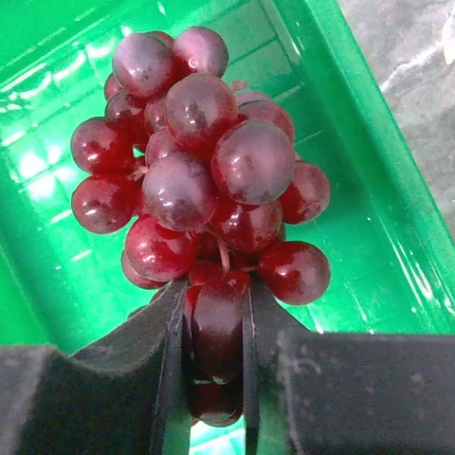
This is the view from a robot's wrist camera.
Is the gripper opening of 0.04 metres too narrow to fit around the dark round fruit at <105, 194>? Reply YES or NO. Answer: NO
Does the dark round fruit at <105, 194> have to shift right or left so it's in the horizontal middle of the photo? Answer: right
